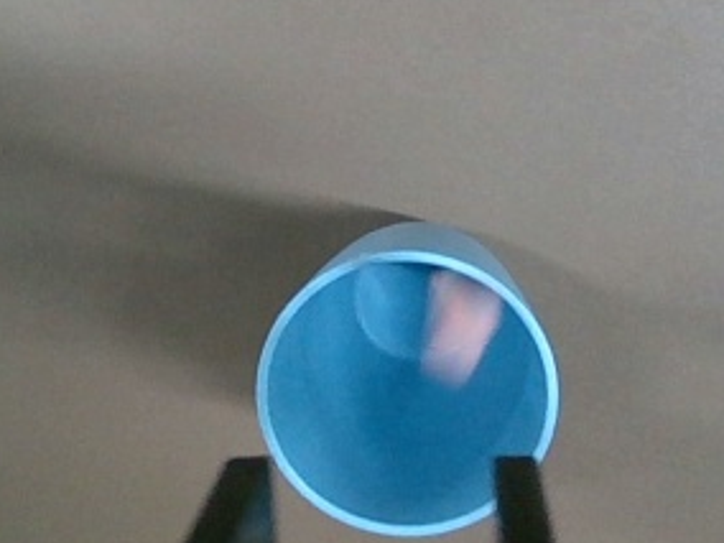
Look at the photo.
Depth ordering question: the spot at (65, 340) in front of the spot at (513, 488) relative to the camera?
no
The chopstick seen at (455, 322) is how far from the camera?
approximately 34.8cm
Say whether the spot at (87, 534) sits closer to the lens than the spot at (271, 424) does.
no
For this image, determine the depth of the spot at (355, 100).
approximately 34.4cm
